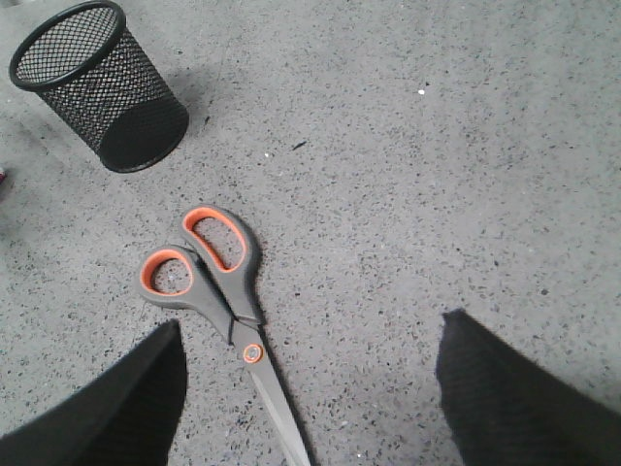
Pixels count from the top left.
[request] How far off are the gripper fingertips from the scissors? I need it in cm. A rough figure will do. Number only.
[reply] 19
